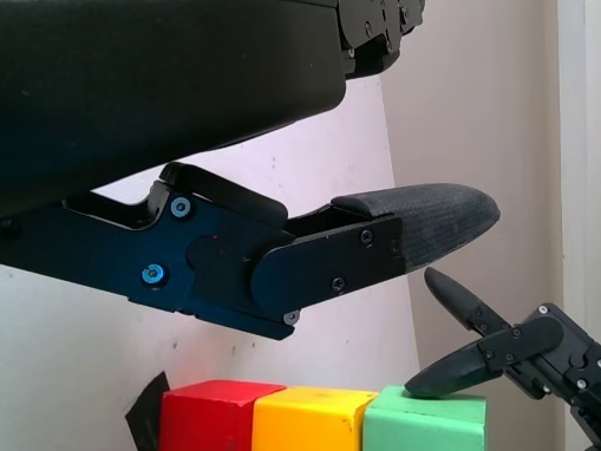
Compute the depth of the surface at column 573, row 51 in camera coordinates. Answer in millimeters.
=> 317
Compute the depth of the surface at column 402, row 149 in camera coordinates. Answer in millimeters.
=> 408
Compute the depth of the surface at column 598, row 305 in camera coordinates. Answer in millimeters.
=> 404
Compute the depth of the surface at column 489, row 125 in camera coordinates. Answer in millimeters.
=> 378
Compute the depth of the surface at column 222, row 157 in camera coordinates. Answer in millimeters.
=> 204
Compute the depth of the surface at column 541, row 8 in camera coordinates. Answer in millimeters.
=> 336
